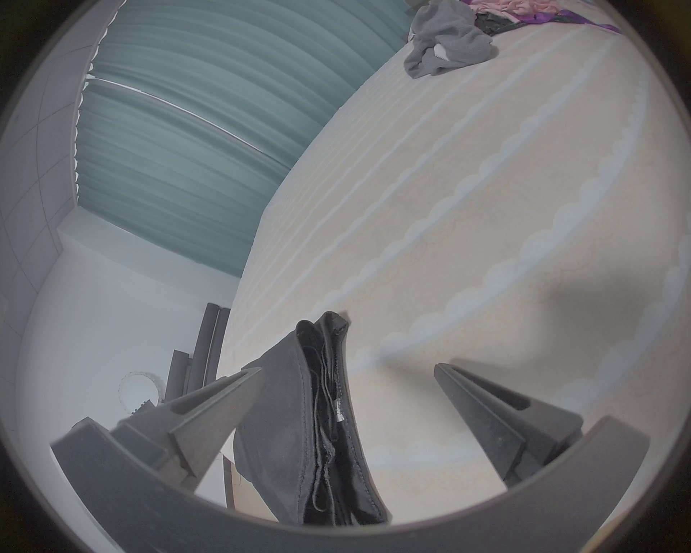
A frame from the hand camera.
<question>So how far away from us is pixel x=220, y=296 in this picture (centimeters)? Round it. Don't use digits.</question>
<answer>Two hundred centimetres.</answer>
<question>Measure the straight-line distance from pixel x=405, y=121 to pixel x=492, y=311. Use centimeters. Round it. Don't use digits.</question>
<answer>Thirty centimetres.</answer>
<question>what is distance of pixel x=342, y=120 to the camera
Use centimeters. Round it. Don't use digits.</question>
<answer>Sixty-one centimetres.</answer>
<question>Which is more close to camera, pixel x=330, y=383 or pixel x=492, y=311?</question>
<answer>Pixel x=492, y=311.</answer>
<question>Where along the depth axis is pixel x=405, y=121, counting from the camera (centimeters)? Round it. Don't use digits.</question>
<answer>Twenty-three centimetres.</answer>
